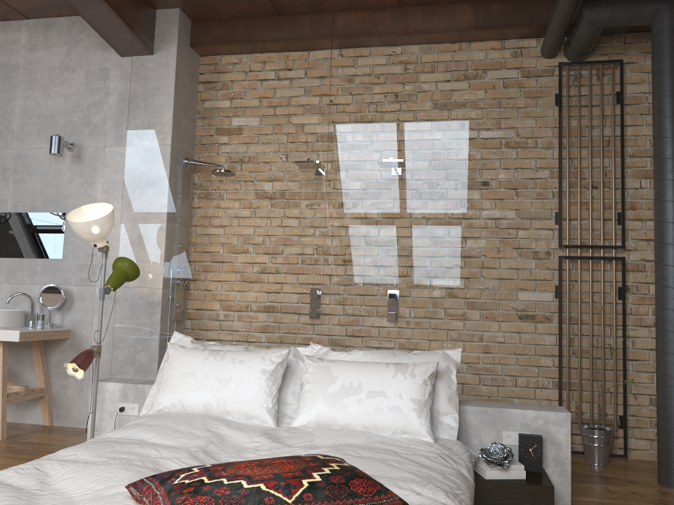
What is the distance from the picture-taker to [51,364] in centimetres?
463

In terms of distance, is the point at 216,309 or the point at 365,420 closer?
the point at 365,420

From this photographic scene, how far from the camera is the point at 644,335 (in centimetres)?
419

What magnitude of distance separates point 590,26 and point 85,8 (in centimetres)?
350

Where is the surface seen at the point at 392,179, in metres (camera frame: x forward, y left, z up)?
(3.59, -0.34, 0.45)

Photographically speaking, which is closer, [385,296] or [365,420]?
[365,420]

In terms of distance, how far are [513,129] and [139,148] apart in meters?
2.44

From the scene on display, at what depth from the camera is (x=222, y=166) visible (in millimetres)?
3822

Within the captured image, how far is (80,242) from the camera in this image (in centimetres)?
468

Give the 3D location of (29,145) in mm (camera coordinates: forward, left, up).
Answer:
(4867, 2566, 892)

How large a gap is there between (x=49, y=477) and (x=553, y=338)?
8.52ft

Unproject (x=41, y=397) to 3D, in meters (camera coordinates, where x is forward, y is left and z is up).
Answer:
(4.58, 2.32, -1.14)

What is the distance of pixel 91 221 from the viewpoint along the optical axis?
3.28 m

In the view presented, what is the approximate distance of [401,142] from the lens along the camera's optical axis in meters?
3.60

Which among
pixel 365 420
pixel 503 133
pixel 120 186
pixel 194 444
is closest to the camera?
pixel 194 444

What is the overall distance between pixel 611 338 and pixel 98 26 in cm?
440

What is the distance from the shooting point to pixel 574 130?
4345 mm

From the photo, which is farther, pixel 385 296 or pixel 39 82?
pixel 39 82

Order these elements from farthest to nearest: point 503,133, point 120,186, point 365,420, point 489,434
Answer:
point 120,186
point 503,133
point 489,434
point 365,420

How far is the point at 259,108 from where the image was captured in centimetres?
381

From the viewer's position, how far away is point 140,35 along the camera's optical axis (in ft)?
13.2

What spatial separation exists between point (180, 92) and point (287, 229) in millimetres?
1223

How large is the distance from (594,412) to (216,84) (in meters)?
3.47
